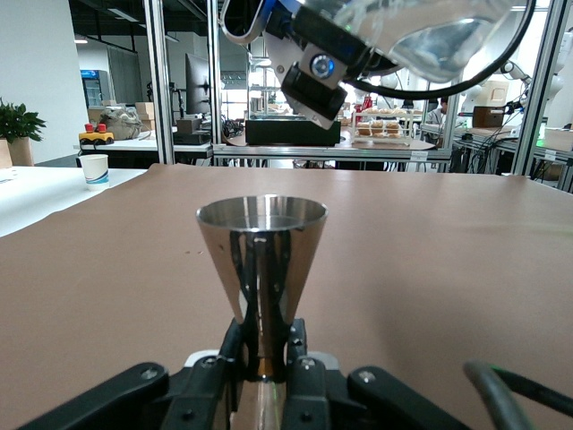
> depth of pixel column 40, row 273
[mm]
The depth is 446 millimetres.
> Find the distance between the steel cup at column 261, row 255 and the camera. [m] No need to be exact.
0.11 metres or so.
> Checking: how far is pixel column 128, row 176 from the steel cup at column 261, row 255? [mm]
Best guess: 1037 millimetres.
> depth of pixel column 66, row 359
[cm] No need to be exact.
30 centimetres from the camera.
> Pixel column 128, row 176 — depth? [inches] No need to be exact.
That's 40 inches.
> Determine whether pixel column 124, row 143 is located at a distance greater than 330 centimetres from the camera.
No.
